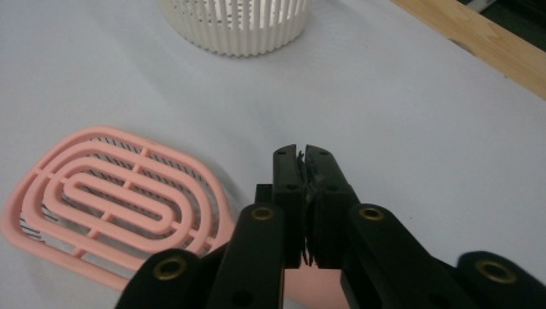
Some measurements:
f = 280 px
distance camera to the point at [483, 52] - 29 centimeters
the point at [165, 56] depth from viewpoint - 23 centimeters
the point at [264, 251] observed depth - 6 centimeters
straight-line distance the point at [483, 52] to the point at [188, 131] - 31 centimeters
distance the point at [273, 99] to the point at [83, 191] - 14 centimeters
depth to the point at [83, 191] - 15 centimeters
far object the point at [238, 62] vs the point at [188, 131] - the point at [238, 62]
